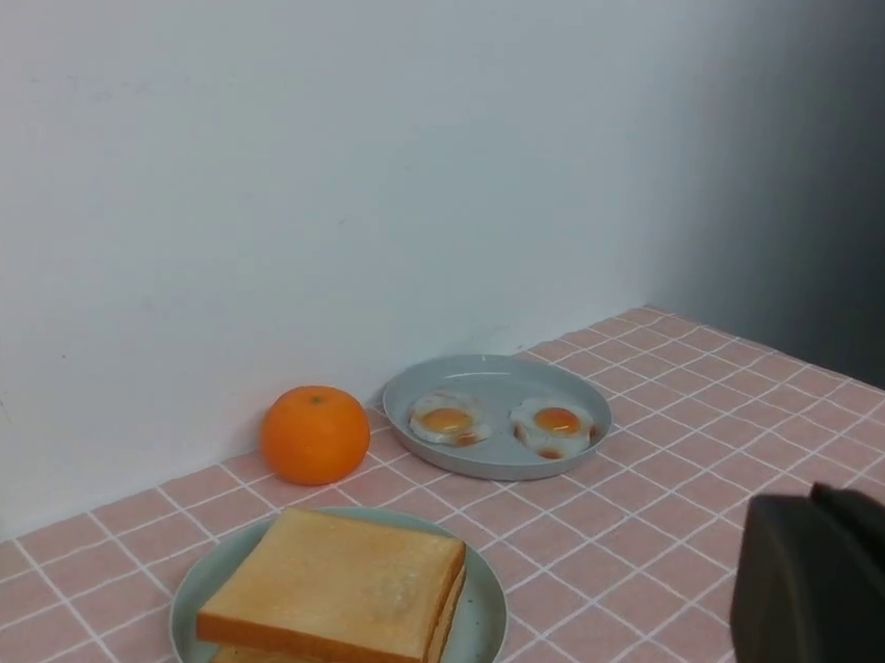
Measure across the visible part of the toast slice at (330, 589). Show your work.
True size ≈ 11.8 cm
Edge pixels: (236, 569), (440, 614)
Size in the image = sqrt((440 - 236)^2 + (614 - 569)^2) = 209 px
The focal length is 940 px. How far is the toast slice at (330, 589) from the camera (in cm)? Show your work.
Distance from the camera = focal length * true size / size in the image = 940 * 11.8 / 209 = 53.1 cm
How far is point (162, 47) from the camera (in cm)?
57.0
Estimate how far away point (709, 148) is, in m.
1.036
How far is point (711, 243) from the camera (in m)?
1.110
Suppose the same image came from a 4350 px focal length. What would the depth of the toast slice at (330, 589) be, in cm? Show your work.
Distance from the camera = focal length * true size / size in the image = 4350 * 11.8 / 209 = 245.6 cm
